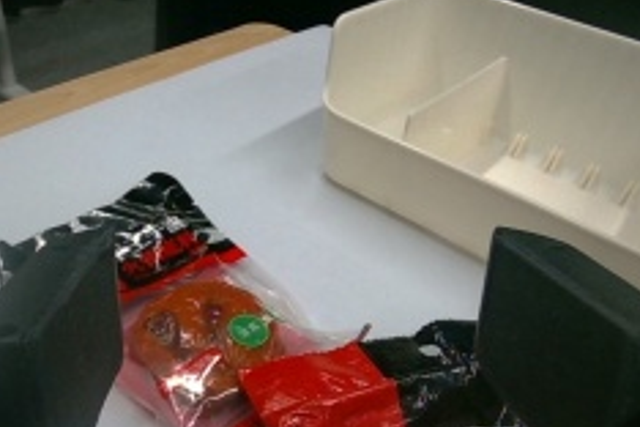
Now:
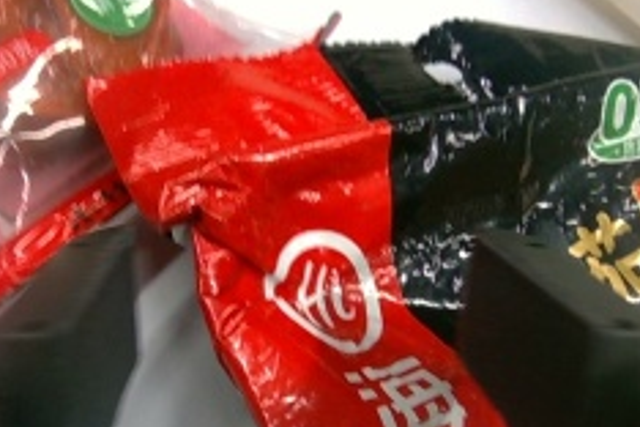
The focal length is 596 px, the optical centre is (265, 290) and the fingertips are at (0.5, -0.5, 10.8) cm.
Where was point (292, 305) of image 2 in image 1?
out of view
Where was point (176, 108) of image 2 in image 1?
[283, 380]
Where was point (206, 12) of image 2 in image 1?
[297, 330]
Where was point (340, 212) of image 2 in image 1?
out of view
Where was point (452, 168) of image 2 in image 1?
[438, 401]
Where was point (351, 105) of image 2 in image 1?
[376, 372]
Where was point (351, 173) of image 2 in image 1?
[378, 407]
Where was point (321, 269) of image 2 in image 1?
out of view
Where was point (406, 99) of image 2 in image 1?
[407, 366]
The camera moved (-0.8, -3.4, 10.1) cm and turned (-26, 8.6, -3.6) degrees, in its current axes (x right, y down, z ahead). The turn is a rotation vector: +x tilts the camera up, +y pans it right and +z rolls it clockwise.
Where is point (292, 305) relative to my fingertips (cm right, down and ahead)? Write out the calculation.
Match in image 1: out of view, so can't triangulate
Estimated depth ≈ 10.9 cm
Right of the camera = (x - centre x) · depth / focal length = (292 - 265) · 10.9 / 596 = 0.5 cm
Down from the camera = (y - centre y) · depth / focal length = (305 - 290) · 10.9 / 596 = 0.3 cm
Offset = (right, down, depth) - fingertips = (0.5, 0.3, 10.9) - (0.5, -0.5, 10.8) = (0.0, 0.8, 0.1) cm
If I closed now, would that point be between the fingertips? yes
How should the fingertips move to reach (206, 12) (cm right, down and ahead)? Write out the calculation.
Match in image 1: (297, 330)
Lens distortion: small, but the shift is too small to rely on once the turn is undone
Estimated depth ≈ 13.8 cm
Right of the camera = (x - centre x) · depth / focal length = (206 - 265) · 13.8 / 596 = -1.4 cm
Down from the camera = (y - centre y) · depth / focal length = (12 - 290) · 13.8 / 596 = -6.4 cm
Offset = (right, down, depth) - fingertips = (-1.4, -6.4, 13.8) - (0.5, -0.5, 10.8) = (-1.9, -5.9, 3.0) cm
If I closed now, would that point be between the fingertips? no
